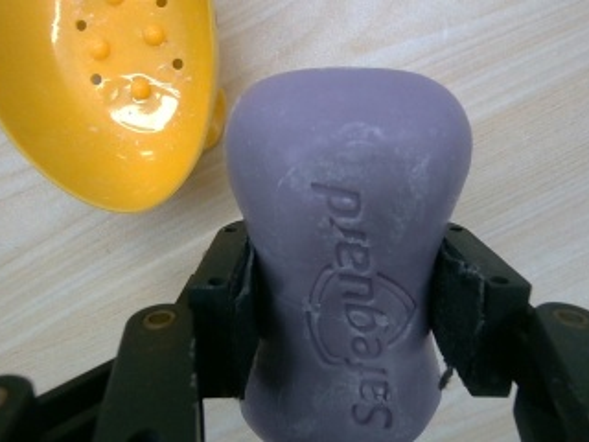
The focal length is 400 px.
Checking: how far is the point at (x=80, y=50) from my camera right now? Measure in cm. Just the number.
15.1
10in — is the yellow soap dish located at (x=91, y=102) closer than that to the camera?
yes
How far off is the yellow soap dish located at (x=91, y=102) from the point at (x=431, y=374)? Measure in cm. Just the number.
14.8
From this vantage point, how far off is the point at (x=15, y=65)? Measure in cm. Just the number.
13.3
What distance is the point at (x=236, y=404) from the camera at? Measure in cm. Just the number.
18.8
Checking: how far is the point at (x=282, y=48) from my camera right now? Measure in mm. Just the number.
176
